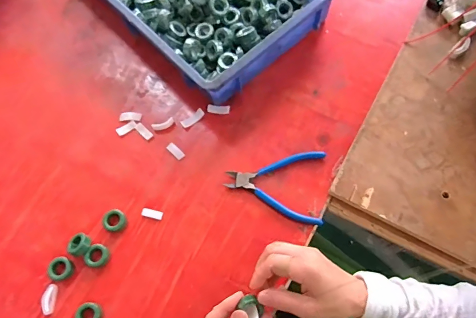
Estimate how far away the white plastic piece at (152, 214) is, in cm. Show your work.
Opposite edges: (141, 211), (162, 217)
Physical span ≈ 3.1 cm
Apparent span = √((162 − 141)² + (217 − 211)²) = 22 px
Focal length ≈ 360 px
Depth = focal length × physical span ÷ apparent span = 360 × 3.1 ÷ 22 = 50.7 cm
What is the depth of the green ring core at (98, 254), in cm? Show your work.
Opposite edges: (83, 255), (110, 255)
Physical span ≈ 3.6 cm
Apparent span = 110 − 83 = 27 px
Depth = focal length × physical span ÷ apparent span = 360 × 3.6 ÷ 27 = 48.0 cm
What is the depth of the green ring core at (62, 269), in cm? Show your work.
Opposite edges: (47, 269), (74, 268)
Physical span ≈ 3.7 cm
Apparent span = √((74 − 47)² + (269 − 268)²) = 27 px
Depth = focal length × physical span ÷ apparent span = 360 × 3.7 ÷ 27 = 49.3 cm
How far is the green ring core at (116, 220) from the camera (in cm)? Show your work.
Opposite edges: (102, 220), (127, 220)
Physical span ≈ 3.5 cm
Apparent span = 127 − 102 = 25 px
Depth = focal length × physical span ÷ apparent span = 360 × 3.5 ÷ 25 = 50.4 cm
